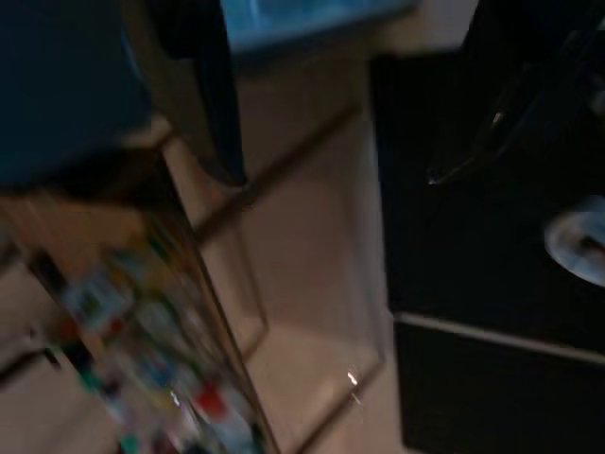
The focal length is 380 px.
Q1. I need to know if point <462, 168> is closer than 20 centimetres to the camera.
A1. yes

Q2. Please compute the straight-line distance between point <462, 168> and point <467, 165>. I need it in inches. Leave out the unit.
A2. 0.1

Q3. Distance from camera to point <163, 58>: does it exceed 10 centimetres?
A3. no

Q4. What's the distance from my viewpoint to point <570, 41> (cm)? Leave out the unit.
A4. 6.3

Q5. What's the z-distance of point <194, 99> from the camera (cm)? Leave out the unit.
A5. 7.1

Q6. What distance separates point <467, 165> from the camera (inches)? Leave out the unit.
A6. 3.6

